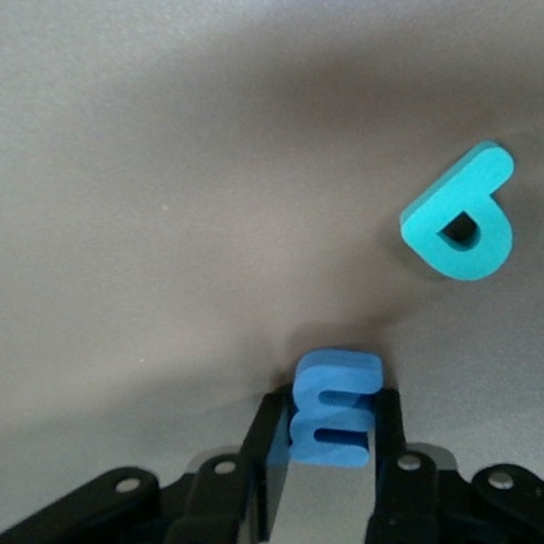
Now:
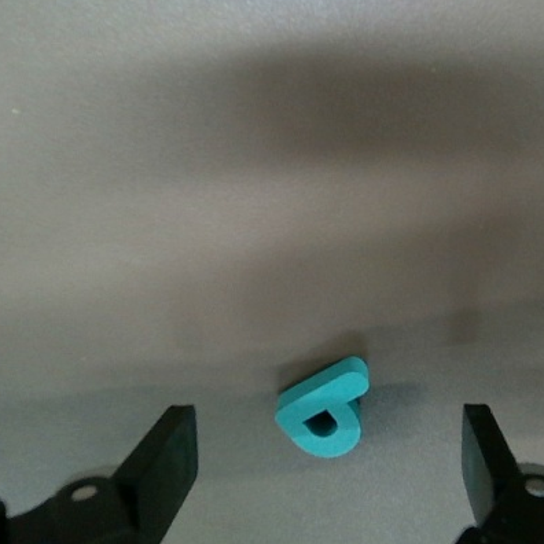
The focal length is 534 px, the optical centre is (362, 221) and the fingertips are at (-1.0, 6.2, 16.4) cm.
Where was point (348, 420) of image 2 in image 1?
[493, 220]
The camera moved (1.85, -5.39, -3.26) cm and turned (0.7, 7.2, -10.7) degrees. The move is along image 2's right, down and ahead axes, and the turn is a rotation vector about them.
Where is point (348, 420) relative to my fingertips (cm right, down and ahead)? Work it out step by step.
In image 1: (493, 220)
Lens distortion: small
With the camera's turn undone = (493, 220) rotated by (-0.7, -7.2, 10.7) degrees = (421, 244)
Disparity in y = 244 − 420 = -176 px
Pixels from centre = 244 − 221 = 23 px
Depth = (focal length × move down − pixels from centre × move ahead) ÷ disparity = (534 × (-5.39) − 23 × (-3.26)) ÷ (-176) = (-2878.26 − (-74.98)) ÷ (-176) = -2803.28 ÷ (-176) = 15.9 cm
Right of the camera = (x − centre x) × depth ÷ focal length = (348 − 362) × 15.9 ÷ 534 = -0.4 cm
Down from the camera = (y − centre y) × depth ÷ focal length = (420 − 221) × 15.9 ÷ 534 = 5.9 cm
Offset = (right, down, depth) − fingertips = (-0.4, 5.9, 15.9) − (-1.0, 6.2, 16.4) = (0.6, -0.3, -0.5) cm
Would the fingertips close on that exact spot? yes
